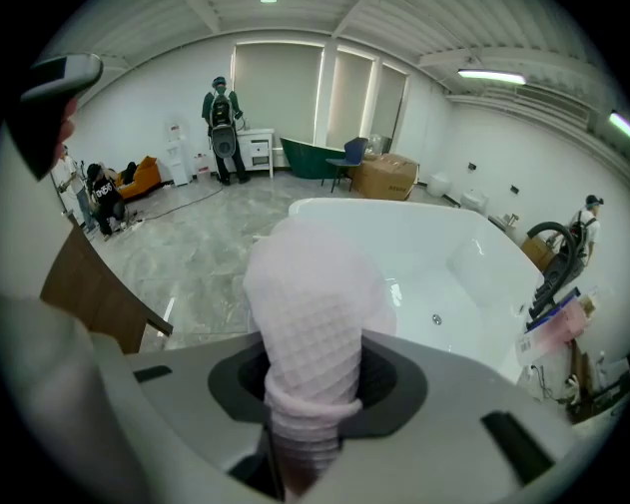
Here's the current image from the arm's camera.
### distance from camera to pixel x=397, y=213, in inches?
About 25.8 in.

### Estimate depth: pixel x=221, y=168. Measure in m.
About 2.050 m.

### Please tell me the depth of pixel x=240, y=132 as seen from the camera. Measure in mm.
About 1969 mm.

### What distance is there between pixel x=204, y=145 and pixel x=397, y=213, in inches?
About 139.0 in.

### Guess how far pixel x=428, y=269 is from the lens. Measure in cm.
About 96.8 cm.

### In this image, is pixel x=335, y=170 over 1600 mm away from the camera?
Yes.

